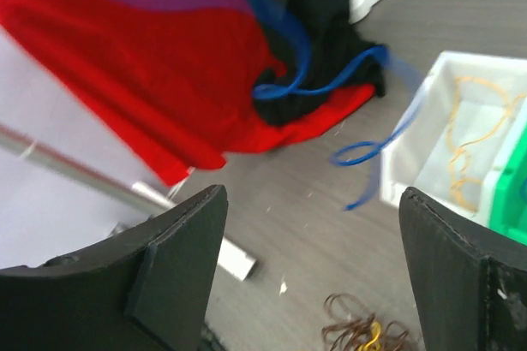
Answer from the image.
Give me the range from the camera to the white bin near column 502, row 83. In cm, please. Reply in plain English.
Answer: From where the picture was taken, the white bin near column 502, row 83 is about 40 cm away.
Lateral offset direction of the white bin near column 502, row 83 relative to the TCP: left or right? Reply in plain English.
Answer: To bring the tool in line with the white bin near column 502, row 83, nudge it right.
